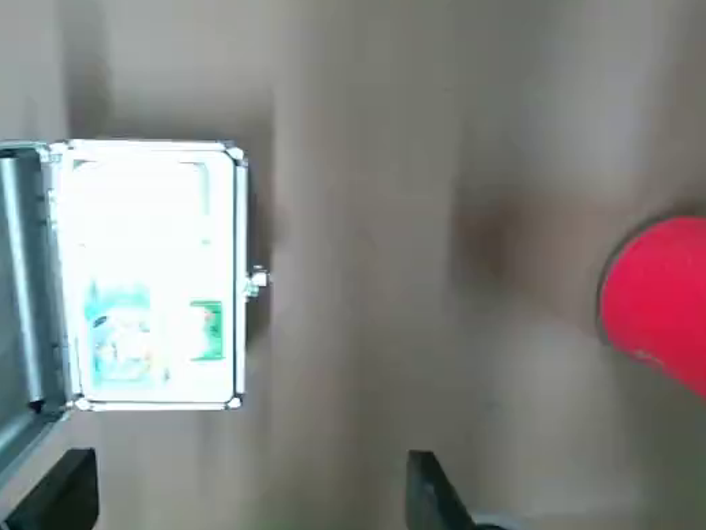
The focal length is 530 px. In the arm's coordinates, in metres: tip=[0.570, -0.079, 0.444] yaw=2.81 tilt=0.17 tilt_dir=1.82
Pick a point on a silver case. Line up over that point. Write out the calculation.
Silver case: pixel (123, 282)
Going straight down, the gripper lands at: (244, 245)
Error right in the image: about -0.116 m
Error up in the image: about -0.037 m
Image right, in the arm's axes = (cos(yaw), sin(yaw)) = (cos(2.81), sin(2.81)) = (-0.946, 0.326)
Image up, in the arm's axes = (-sin(yaw), cos(yaw)) = (-0.326, -0.946)
Move = error right * image right + error up * image up = -0.116 * (-0.946, 0.326) + (-0.037) * (-0.326, -0.946) = (0.122, -0.003) m
Target = tip + move = (0.570, -0.079) + (0.122, -0.003) = (0.692, -0.082) m
Distance to move = sqrt(0.122^2 + (-0.003)^2) = 0.122 m
Lined up already (within 0.02 m)? 0.122 >= 0.02, so no
